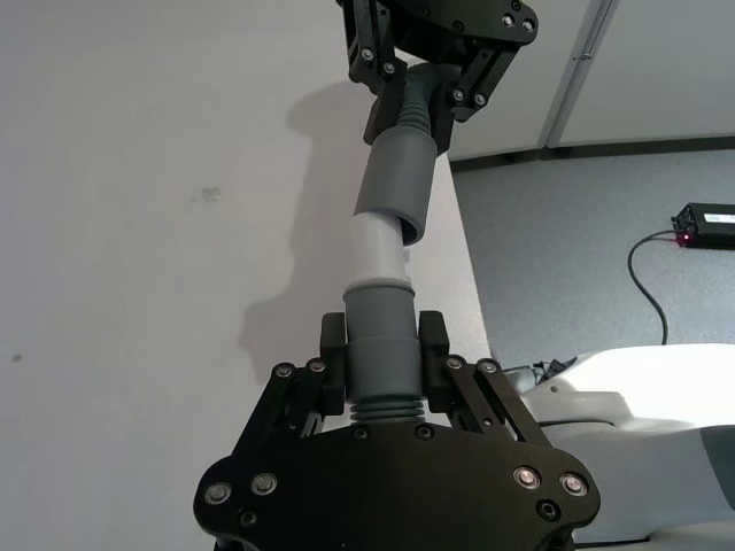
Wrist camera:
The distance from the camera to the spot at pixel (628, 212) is 113.6 centimeters.
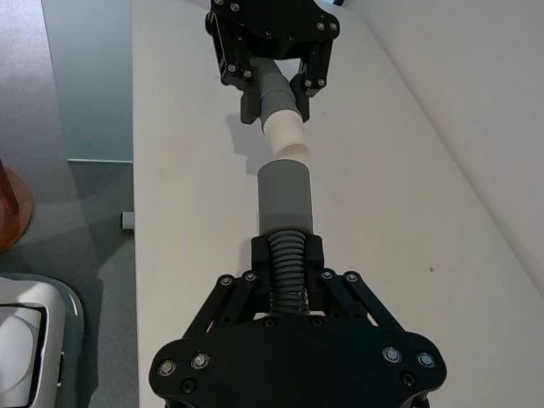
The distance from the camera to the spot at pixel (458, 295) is 34.5 centimeters.
